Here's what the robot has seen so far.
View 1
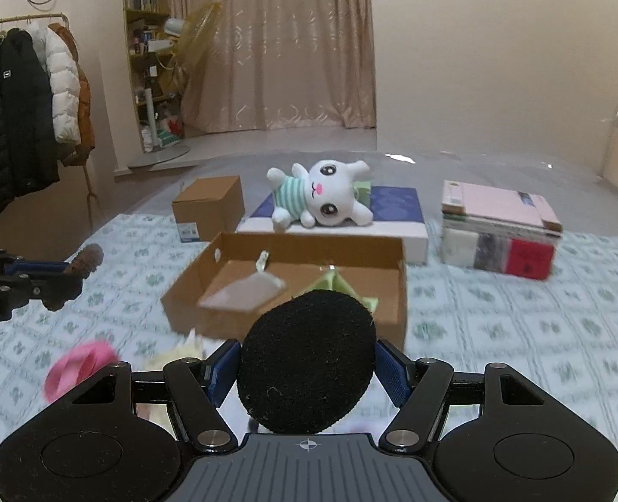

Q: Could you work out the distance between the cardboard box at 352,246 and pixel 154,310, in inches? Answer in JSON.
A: {"answer_in": 14.1}
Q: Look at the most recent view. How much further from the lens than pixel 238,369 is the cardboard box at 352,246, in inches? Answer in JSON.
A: {"answer_in": 16.9}
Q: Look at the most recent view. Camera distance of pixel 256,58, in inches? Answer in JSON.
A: {"answer_in": 73.4}
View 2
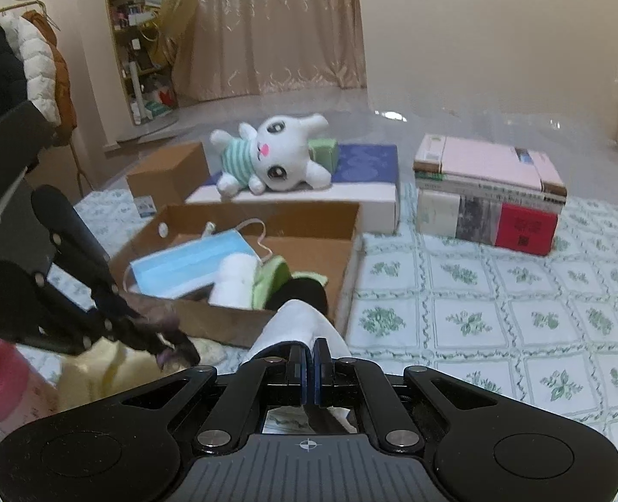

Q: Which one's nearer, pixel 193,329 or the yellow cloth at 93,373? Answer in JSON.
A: {"answer": "yellow cloth at 93,373"}
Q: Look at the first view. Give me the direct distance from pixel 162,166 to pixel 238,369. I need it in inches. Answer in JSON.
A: {"answer_in": 66.7}
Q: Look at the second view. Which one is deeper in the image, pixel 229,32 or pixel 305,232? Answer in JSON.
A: {"answer": "pixel 229,32"}
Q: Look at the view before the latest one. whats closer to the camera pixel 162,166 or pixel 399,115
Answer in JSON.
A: {"answer": "pixel 399,115"}
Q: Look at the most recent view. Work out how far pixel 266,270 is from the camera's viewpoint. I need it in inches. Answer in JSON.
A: {"answer_in": 14.5}
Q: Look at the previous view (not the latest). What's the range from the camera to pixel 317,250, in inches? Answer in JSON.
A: {"answer_in": 22.4}
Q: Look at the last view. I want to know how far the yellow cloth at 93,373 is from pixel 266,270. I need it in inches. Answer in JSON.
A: {"answer_in": 8.9}
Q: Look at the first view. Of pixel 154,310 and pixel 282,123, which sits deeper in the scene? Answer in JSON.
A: {"answer": "pixel 282,123"}
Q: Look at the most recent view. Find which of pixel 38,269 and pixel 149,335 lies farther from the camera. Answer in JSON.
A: {"answer": "pixel 149,335"}
